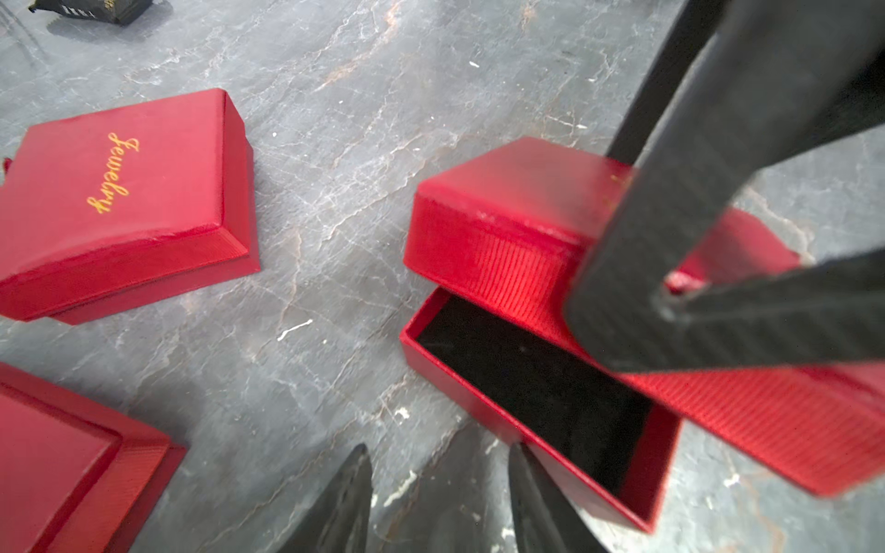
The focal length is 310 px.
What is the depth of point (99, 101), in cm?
20.4
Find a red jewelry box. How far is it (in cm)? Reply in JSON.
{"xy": [127, 198], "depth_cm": 11.9}
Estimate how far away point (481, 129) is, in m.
0.192
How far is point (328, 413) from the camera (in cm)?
11.9
